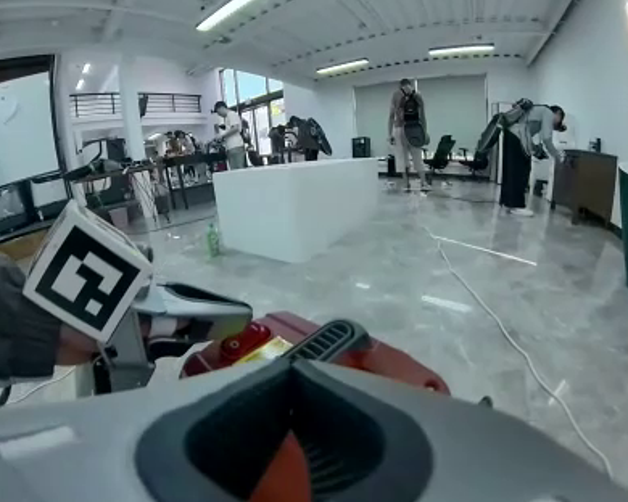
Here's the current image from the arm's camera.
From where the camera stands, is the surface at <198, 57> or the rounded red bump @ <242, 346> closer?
The rounded red bump @ <242, 346>, by the look of it.
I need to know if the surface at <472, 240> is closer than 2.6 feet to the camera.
No
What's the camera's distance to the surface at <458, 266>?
Close to 4.3 feet.
